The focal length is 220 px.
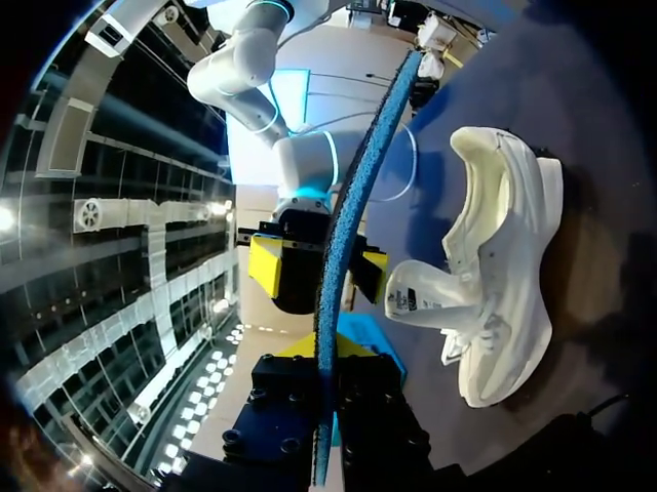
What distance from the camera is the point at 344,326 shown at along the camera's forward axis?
0.64 metres

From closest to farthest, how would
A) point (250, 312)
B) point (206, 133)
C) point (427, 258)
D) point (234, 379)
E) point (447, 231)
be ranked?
point (447, 231)
point (427, 258)
point (234, 379)
point (250, 312)
point (206, 133)

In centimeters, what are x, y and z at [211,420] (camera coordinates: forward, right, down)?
(143.3, -114.7, 169.6)

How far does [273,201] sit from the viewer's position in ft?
7.24

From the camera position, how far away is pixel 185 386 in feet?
12.60

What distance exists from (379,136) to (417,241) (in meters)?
0.45

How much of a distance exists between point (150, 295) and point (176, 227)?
1.66 m

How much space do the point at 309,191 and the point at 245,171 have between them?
166.4 centimetres

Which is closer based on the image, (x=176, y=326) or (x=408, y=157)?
(x=408, y=157)

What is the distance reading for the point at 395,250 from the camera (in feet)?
2.00

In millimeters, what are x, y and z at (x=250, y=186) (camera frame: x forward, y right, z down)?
(2138, -807, -691)

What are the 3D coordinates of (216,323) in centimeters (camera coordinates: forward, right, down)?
(570.5, -335.3, 219.2)

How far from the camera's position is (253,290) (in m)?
2.57

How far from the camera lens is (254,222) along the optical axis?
7.491 ft

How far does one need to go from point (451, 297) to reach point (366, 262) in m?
0.09

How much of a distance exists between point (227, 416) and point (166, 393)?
3.95m

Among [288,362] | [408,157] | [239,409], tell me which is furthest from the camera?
[239,409]

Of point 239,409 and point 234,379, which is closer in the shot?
point 239,409

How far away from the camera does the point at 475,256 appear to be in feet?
0.59

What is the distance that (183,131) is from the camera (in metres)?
3.48

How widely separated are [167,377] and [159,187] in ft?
14.67

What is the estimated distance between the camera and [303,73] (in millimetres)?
1147
